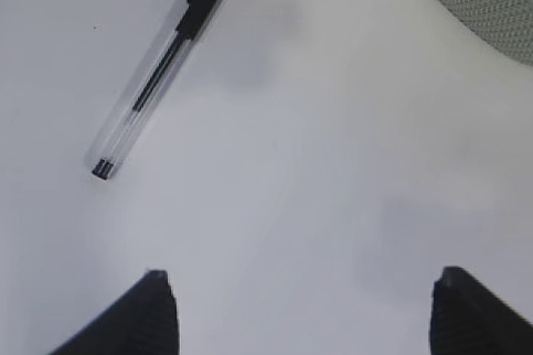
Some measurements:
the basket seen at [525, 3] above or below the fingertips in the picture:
above
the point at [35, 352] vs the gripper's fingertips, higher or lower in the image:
lower
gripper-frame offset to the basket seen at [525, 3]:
right by 11.1 centimetres, up by 3.8 centimetres, forward by 17.0 centimetres
